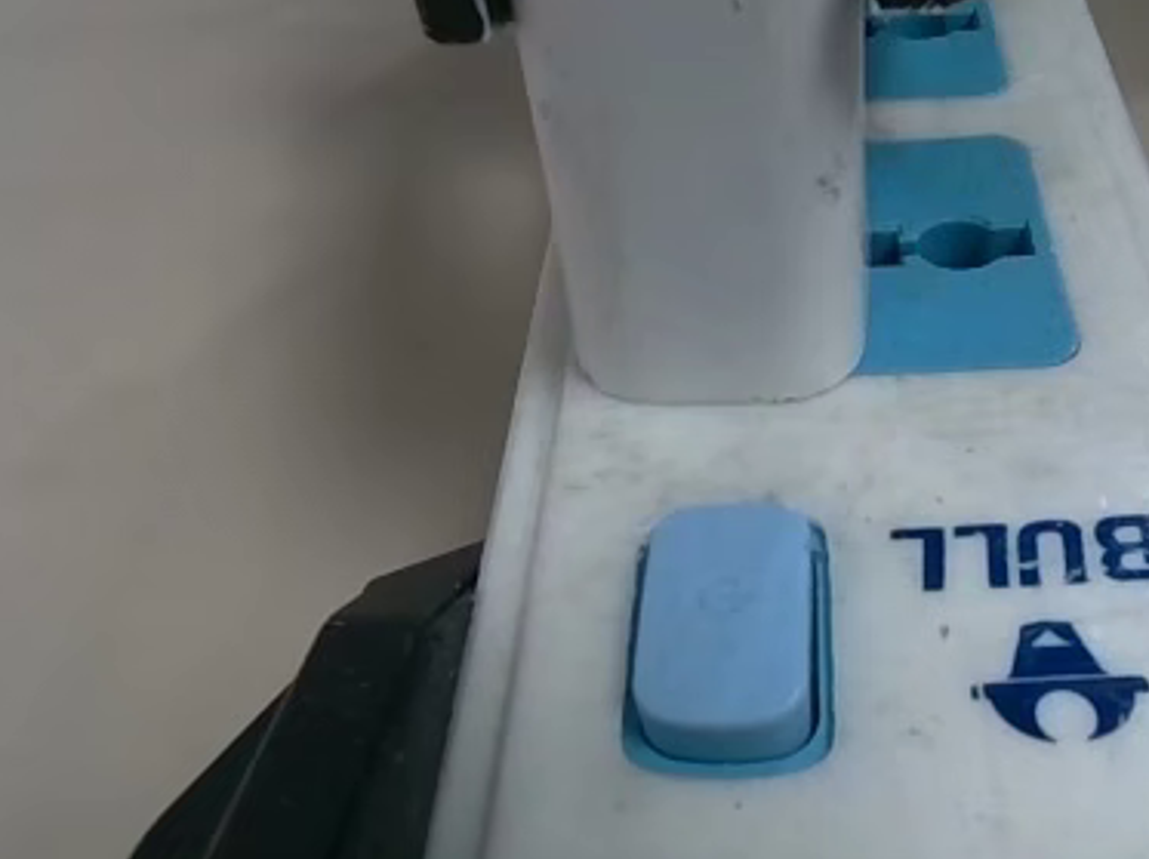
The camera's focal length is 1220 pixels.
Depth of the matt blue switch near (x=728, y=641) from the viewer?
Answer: 7.4 cm
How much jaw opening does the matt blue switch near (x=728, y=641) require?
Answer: 1.2 cm
